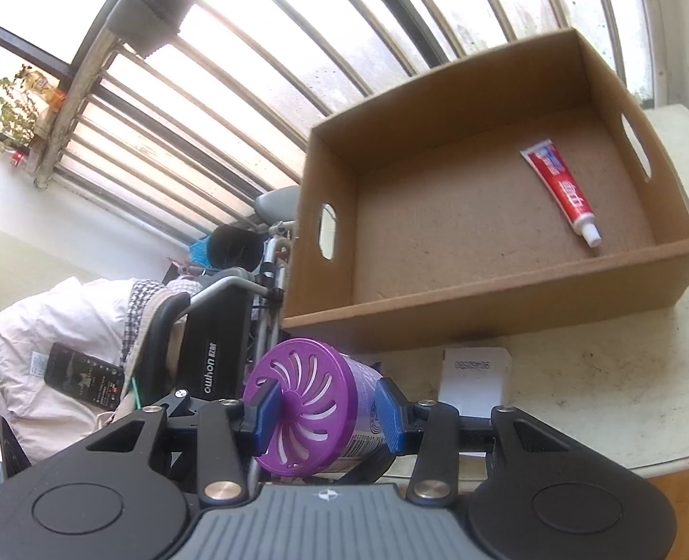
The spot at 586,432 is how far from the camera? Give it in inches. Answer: 9.3 in.
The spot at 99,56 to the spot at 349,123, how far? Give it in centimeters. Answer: 69.7 cm.
